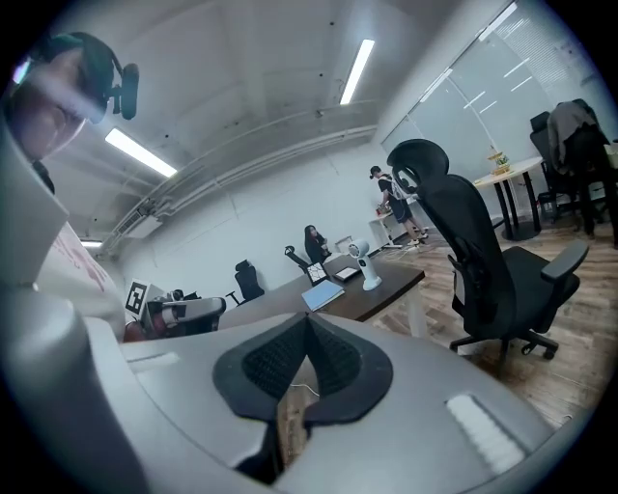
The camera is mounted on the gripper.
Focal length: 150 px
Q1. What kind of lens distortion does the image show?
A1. Wide-angle fisheye distortion

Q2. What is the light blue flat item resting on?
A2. The light blue flat item is on the dark-topped table.

Q3. Depth estimate for pixel <271, 308>, please. Report lengths in feet. Use a full sentence.
A3. Pixel <271, 308> sits 2.5 ft from the camera.

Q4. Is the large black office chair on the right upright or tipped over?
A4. The large black office chair is upright.

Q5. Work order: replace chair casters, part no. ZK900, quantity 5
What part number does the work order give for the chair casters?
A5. ZK900

Q6. camera distance: the fan at <366, 263> less than pixel <227, 142>? Yes or no?
A6. Yes

